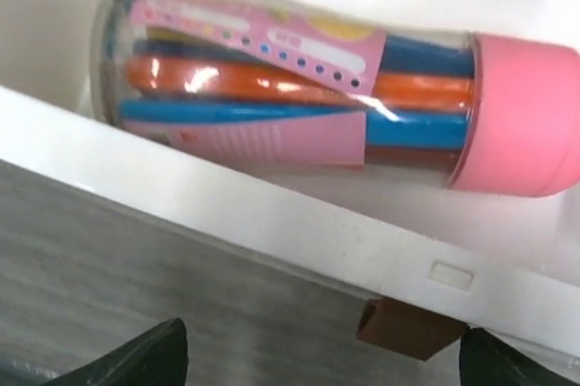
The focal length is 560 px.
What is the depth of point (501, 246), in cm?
18.2
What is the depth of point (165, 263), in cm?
18.3
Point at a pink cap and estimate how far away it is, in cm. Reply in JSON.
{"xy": [536, 129], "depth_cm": 12.9}
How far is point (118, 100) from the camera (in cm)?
13.0
